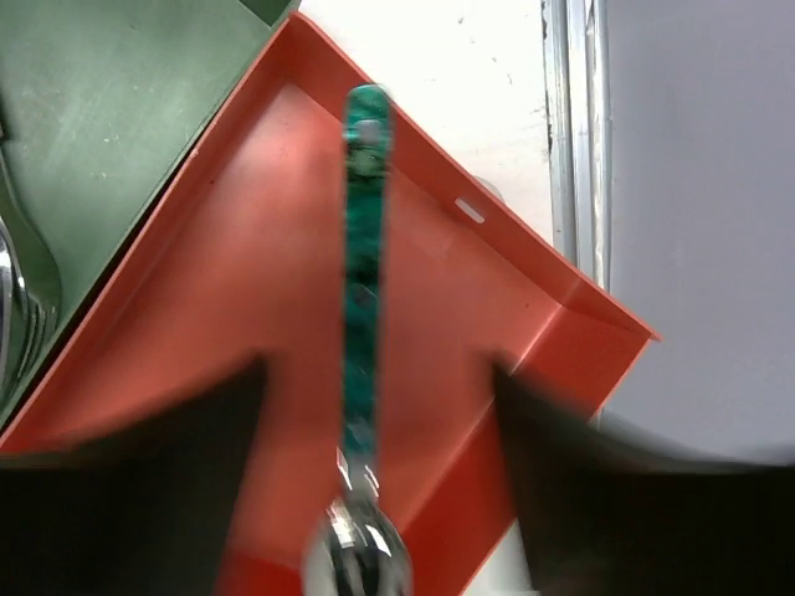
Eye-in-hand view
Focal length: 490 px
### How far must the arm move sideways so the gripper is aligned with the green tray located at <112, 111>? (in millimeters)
100 mm to the left

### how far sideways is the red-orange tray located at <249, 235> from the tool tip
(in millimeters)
56 mm to the left

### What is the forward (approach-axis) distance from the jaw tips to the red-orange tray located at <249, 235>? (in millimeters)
About 69 mm

